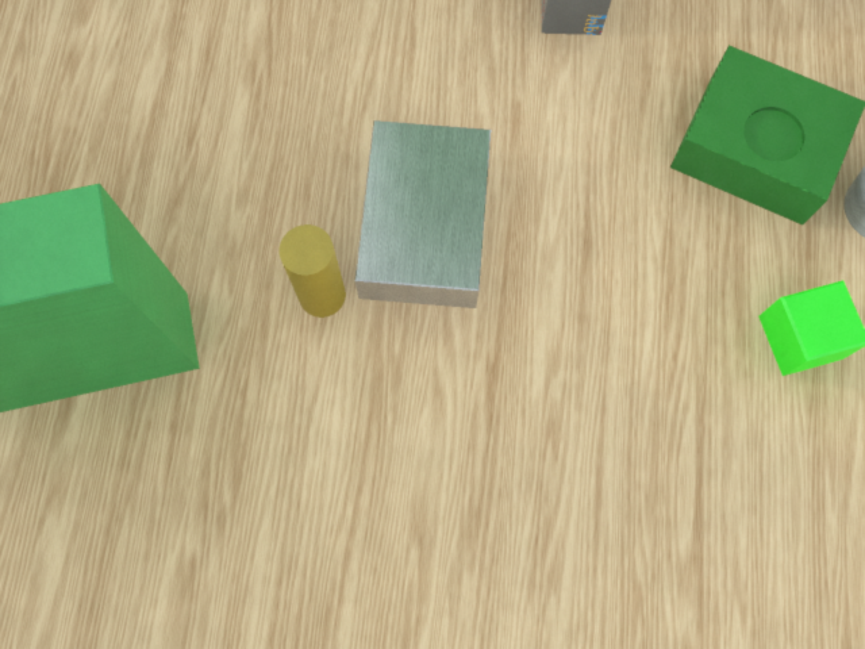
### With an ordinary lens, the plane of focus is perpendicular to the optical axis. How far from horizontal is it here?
17°

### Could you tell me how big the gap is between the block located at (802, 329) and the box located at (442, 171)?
16.8 centimeters

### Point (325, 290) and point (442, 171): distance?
10.2 centimeters

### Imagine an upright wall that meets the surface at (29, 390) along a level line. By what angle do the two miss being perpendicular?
90°

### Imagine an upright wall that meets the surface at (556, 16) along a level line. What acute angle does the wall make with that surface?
0°

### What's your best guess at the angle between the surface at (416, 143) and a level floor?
0°

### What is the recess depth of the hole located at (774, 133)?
0.4 centimeters

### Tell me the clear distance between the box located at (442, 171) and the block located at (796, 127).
11.5 centimeters

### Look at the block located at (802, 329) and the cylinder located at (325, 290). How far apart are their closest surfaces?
24.7 centimeters

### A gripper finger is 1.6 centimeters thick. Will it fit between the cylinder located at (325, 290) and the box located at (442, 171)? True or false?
false

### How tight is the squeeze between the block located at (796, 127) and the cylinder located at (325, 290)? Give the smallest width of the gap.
21.8 centimeters

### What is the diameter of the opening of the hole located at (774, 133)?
3.6 centimeters

